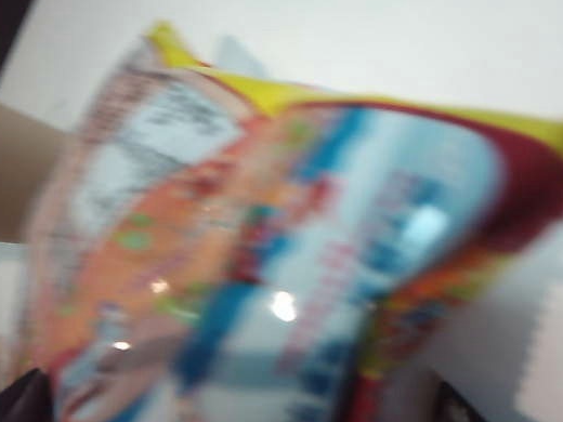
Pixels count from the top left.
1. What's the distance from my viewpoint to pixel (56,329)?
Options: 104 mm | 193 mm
104 mm
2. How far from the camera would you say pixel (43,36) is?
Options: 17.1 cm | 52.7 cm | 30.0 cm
52.7 cm
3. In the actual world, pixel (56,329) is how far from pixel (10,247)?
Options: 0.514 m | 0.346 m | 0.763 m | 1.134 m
0.346 m
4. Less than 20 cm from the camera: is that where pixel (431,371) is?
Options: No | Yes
Yes
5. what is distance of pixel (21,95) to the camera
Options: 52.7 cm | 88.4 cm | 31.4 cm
52.7 cm
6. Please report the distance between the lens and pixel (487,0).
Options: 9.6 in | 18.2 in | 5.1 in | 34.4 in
5.1 in
